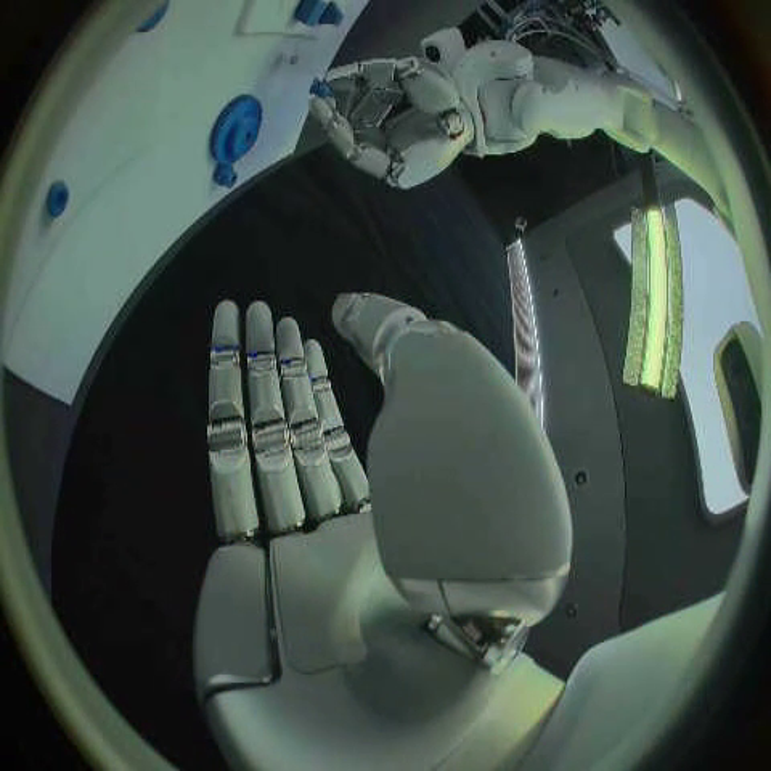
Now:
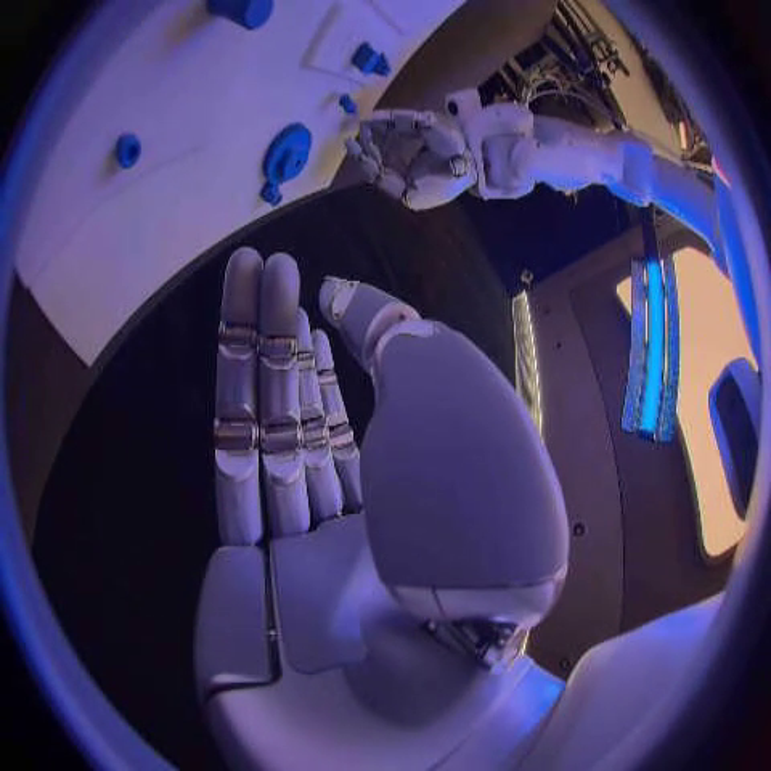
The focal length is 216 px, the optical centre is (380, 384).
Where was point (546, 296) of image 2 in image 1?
[542, 242]
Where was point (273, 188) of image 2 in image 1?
[226, 169]
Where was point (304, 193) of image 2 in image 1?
[263, 166]
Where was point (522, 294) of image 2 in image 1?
[517, 242]
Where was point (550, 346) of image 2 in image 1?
[547, 293]
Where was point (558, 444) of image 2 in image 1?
[558, 393]
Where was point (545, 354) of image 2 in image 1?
[542, 302]
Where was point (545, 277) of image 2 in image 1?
[540, 223]
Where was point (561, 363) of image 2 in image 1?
[559, 312]
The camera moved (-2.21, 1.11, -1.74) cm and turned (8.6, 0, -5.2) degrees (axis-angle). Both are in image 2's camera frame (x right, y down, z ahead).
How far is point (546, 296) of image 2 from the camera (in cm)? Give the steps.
Match in image 1: (542, 242)
Lens distortion: too large to triangulate
Estimated depth ≈ 206.2 cm
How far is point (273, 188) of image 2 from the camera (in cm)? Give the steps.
Match in image 1: (226, 169)
Lens distortion: too large to triangulate
Estimated depth ≈ 18.5 cm
